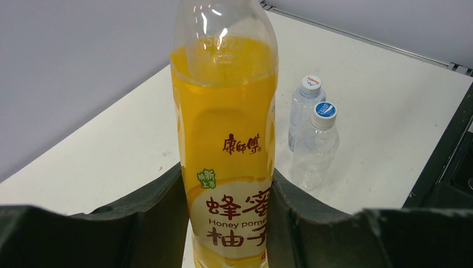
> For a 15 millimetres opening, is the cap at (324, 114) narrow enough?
no
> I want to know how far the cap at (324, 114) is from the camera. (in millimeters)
approx. 308 millimetres
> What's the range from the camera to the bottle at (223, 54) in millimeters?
approx. 78 millimetres
